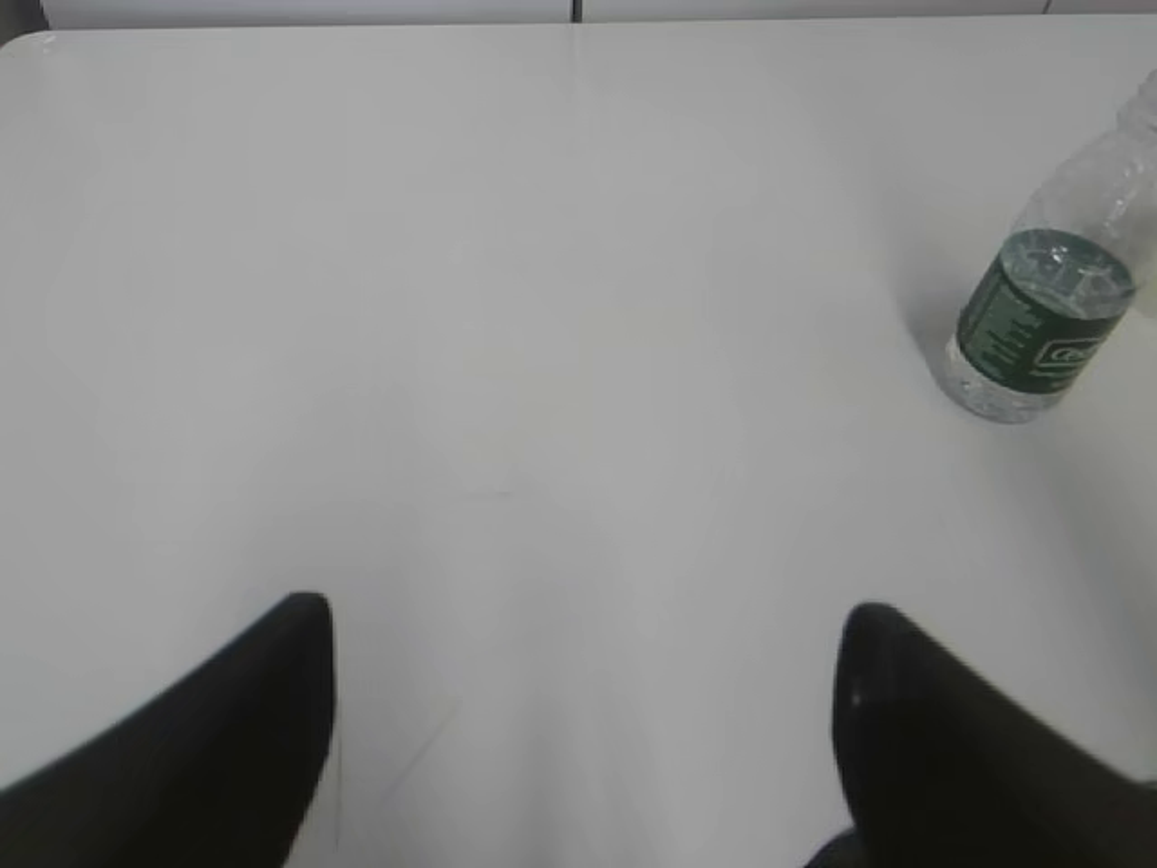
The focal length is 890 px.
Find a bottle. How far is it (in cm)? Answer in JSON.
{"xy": [1074, 261], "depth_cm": 39.3}
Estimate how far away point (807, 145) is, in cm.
58.6
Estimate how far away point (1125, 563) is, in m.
0.392
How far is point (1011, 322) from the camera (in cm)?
40.5
